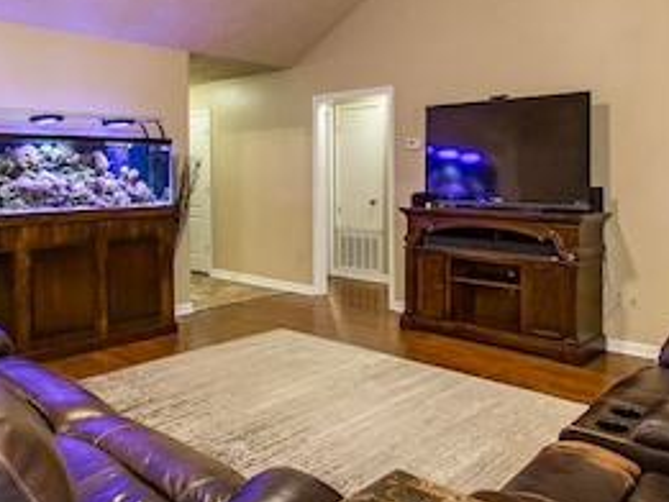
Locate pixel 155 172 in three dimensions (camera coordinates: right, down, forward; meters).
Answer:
(-1.45, -0.66, 5.10)

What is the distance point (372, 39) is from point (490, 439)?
12.4 feet

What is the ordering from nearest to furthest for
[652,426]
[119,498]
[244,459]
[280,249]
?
1. [119,498]
2. [652,426]
3. [244,459]
4. [280,249]

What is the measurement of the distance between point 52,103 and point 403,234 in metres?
3.09

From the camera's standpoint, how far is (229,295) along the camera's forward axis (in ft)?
21.3

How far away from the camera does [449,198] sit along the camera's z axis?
199 inches

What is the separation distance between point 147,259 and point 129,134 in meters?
1.02

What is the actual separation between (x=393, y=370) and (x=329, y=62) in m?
3.22

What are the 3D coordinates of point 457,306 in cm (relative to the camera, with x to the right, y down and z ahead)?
(91, 37, 501)

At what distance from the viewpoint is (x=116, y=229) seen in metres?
4.73

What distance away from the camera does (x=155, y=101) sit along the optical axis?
5278mm

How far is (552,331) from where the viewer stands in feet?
14.7

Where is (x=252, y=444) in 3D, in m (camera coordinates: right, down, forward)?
(-0.38, 0.85, 3.09)

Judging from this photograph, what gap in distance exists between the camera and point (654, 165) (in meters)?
4.36

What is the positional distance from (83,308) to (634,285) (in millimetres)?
3826

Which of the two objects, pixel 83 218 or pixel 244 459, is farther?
pixel 83 218

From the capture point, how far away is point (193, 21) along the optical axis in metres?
4.98

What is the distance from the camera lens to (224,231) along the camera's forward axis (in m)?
7.45

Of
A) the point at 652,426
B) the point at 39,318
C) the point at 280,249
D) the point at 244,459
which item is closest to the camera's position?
the point at 652,426

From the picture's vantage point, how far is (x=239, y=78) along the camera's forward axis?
22.8ft

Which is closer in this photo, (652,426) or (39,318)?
(652,426)

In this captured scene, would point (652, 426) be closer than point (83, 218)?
Yes

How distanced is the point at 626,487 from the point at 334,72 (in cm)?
493
